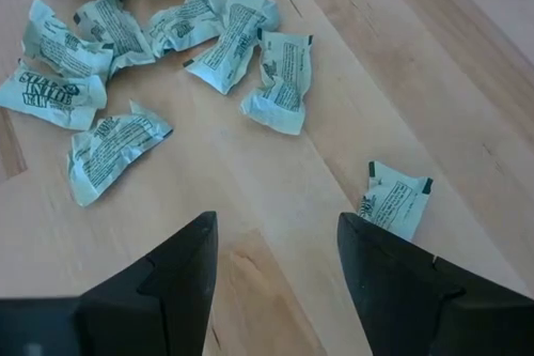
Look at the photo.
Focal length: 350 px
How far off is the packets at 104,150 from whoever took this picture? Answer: approximately 163 millimetres
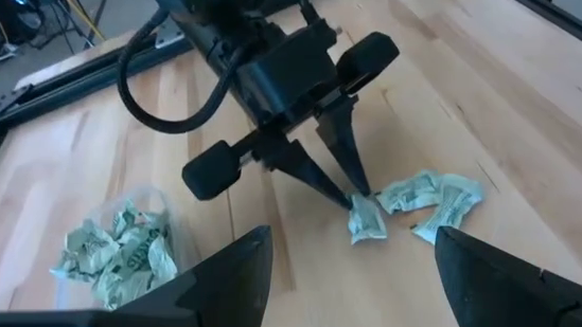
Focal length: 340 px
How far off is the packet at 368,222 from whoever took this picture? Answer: approximately 255 millimetres
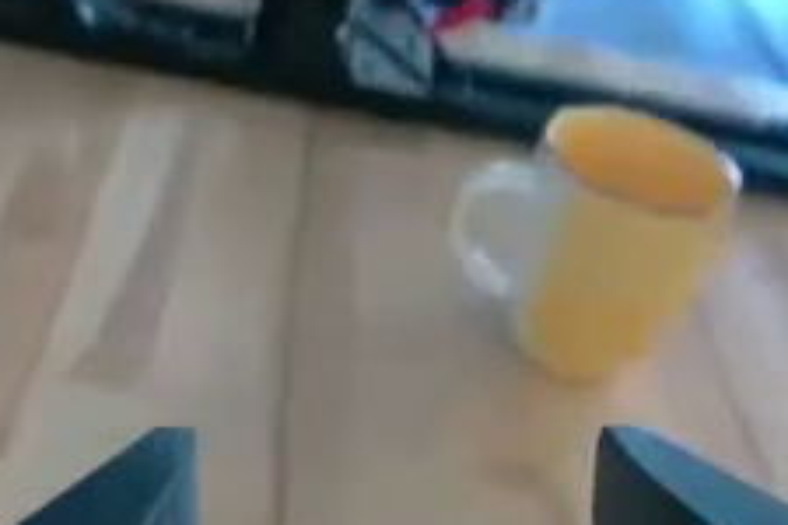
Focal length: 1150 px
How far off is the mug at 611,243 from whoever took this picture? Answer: approximately 461 millimetres
